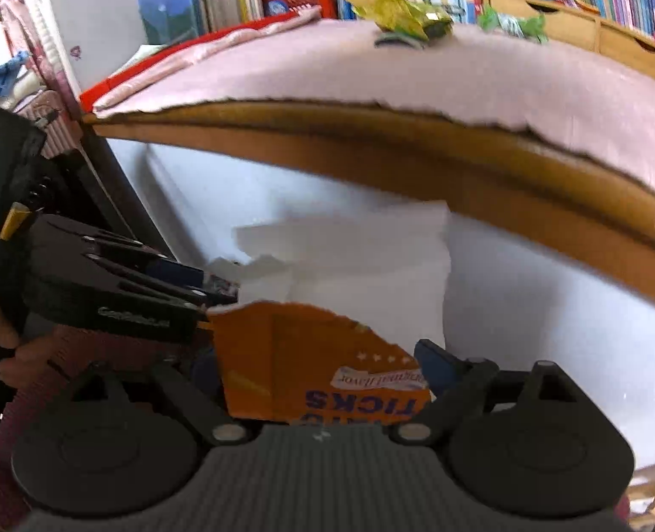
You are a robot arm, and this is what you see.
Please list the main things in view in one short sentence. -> In view are a black gripper, a torn orange package, crumpled white material, a pink-covered surface, books and a yellow crinkled wrapper.
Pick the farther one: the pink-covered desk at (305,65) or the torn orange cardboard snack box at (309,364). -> The pink-covered desk is further.
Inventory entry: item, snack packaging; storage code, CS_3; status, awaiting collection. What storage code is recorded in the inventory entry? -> The storage code is CS_3.
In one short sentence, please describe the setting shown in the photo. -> The setting is an indoor room with a wooden-edged surface covered in pink material in front of a pale wall.
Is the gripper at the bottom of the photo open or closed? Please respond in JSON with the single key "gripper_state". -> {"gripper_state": "open"}
